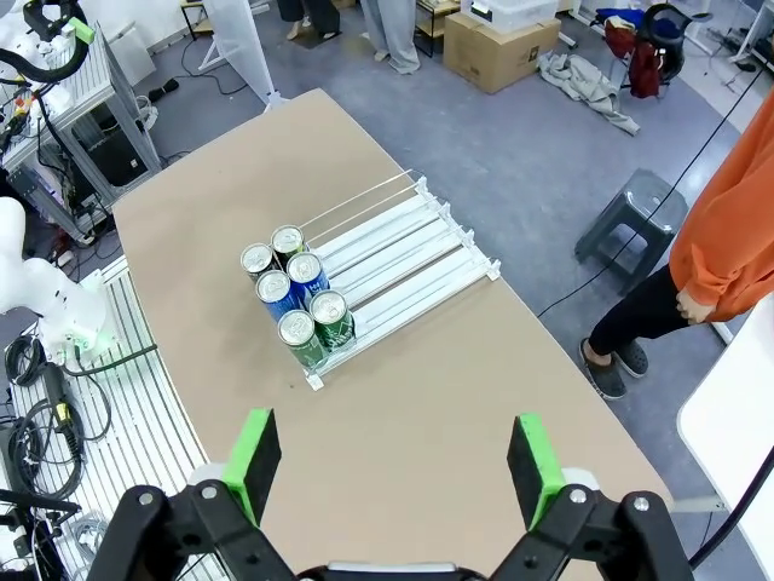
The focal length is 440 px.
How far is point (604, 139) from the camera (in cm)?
207.3
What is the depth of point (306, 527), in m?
0.604
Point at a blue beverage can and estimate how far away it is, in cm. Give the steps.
Position in the image: (305, 266)
Edge pixels: (293, 285), (324, 272)
Size in the image = sqrt((324 - 293)**2 + (285 - 272)**2) = 34 px
Actual size ~ 4.9 cm
Distance = focal length * actual size / size in the image = 440 * 4.9 / 34 = 63.4 cm
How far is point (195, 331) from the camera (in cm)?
74.6
